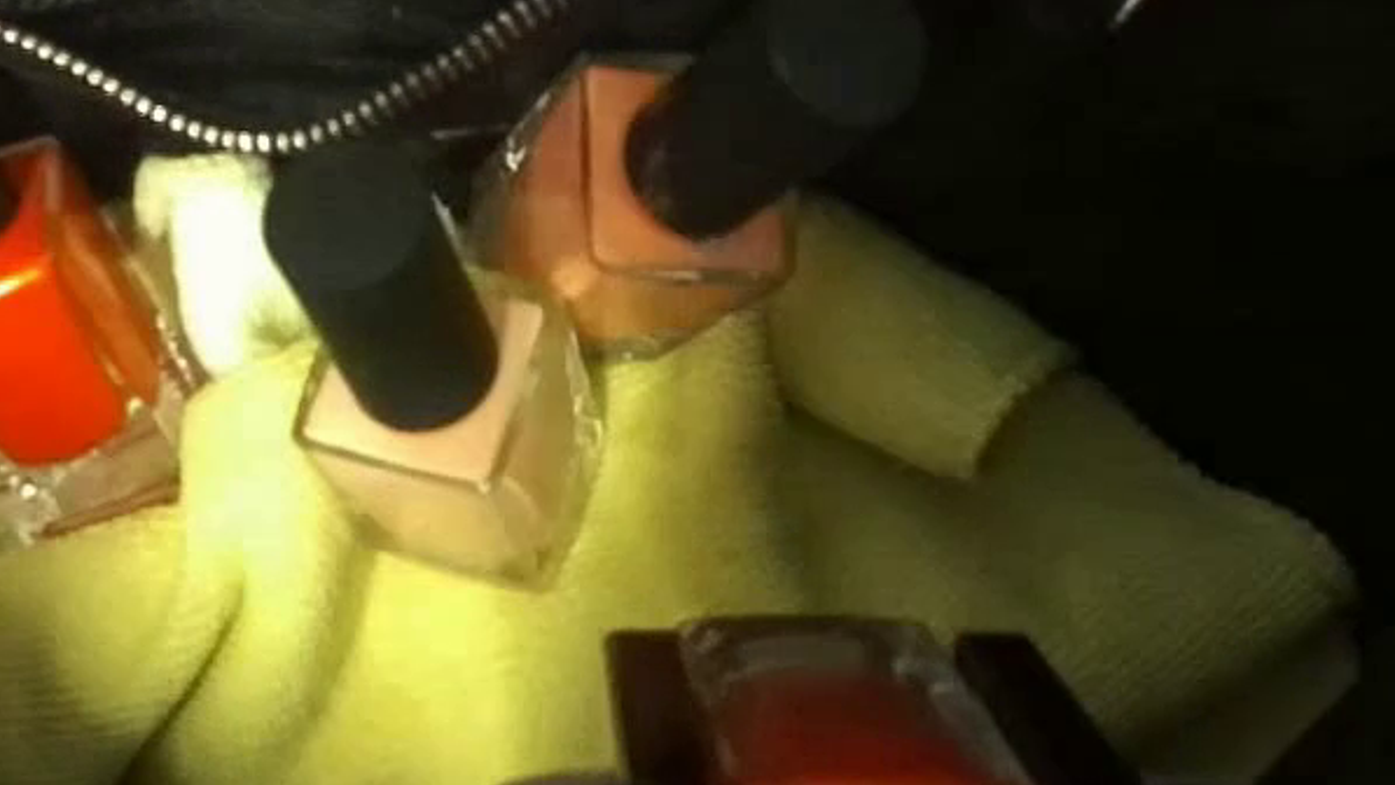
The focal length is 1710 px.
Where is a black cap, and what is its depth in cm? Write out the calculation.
Position in the image: (800, 78)
Opposite edges: (722, 32), (829, 167)
Size in the image = sqrt((829 - 722)^2 + (167 - 32)^2) = 172 px
Actual size: about 1.6 cm
Depth = focal length * actual size / size in the image = 1710 * 1.6 / 172 = 15.9 cm
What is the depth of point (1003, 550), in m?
0.23
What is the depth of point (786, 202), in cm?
19.1
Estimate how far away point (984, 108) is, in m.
0.19
